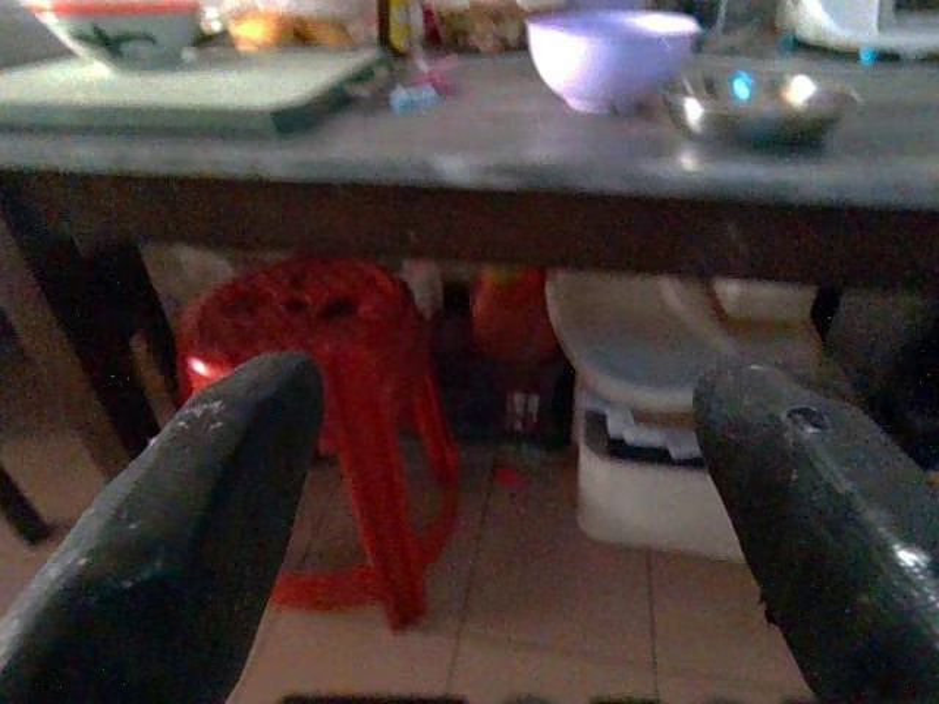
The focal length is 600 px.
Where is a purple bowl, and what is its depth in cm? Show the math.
Position in the image: (602, 59)
Edge pixels: (534, 61), (682, 61)
Apparent size = 682 − 534 = 148 px
Real size ≈ 10.6 cm
Distance = focal length × real size / apparent size = 600 × 10.6 / 148 = 43.0 cm
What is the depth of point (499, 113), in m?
0.473
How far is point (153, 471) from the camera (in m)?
0.065
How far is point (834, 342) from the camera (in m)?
0.886
